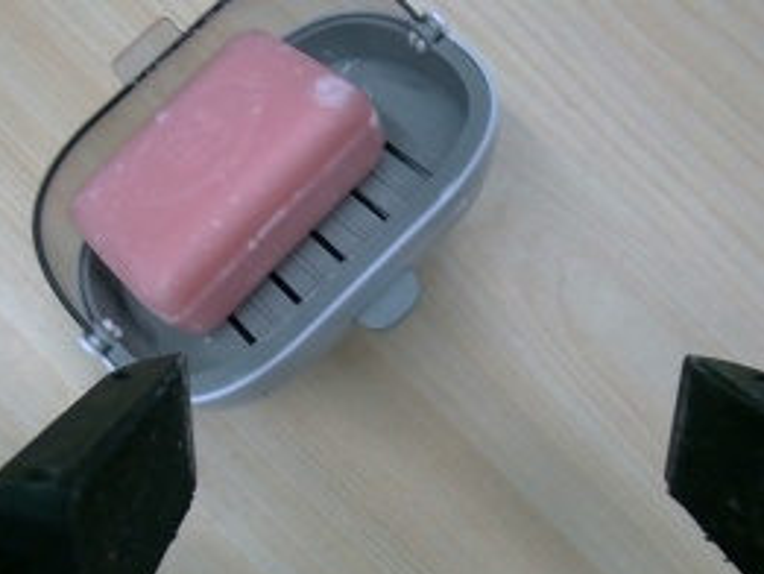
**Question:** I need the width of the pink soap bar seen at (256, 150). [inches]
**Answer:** about 2.1 in

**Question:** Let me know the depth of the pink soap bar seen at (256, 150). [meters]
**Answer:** about 0.165 m

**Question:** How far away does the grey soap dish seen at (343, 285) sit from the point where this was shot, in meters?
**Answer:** about 0.166 m

